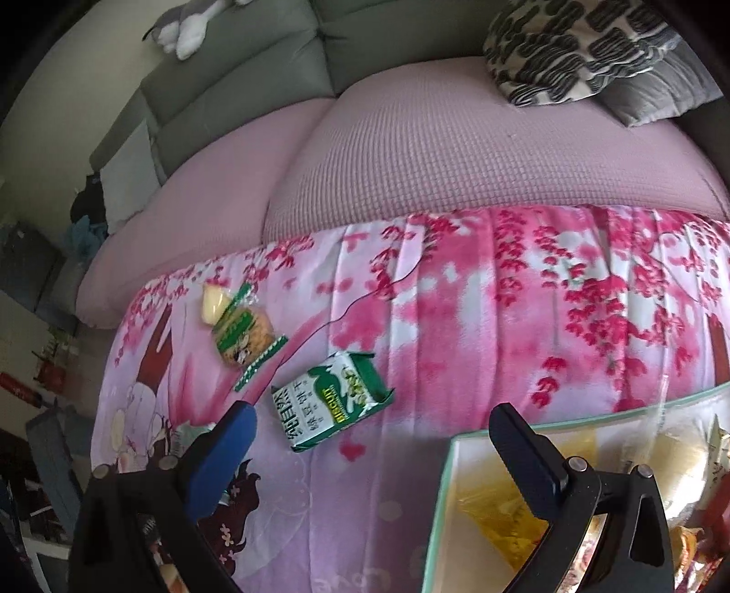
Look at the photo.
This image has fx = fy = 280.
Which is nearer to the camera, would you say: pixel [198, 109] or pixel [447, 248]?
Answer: pixel [447, 248]
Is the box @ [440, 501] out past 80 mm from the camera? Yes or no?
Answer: yes
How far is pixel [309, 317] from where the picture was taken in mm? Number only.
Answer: 219
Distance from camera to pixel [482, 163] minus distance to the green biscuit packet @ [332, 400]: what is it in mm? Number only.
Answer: 71
